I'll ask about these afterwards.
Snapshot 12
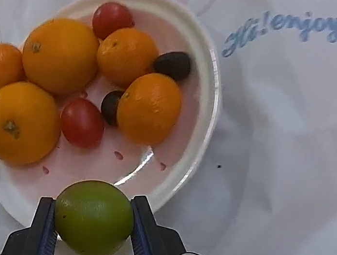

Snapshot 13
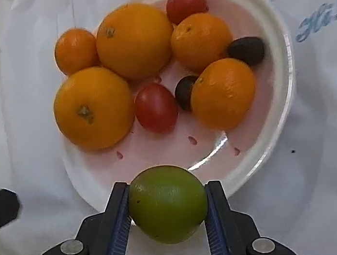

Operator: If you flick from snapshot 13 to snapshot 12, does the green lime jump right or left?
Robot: left
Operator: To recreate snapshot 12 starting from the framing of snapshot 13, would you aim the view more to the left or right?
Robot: right
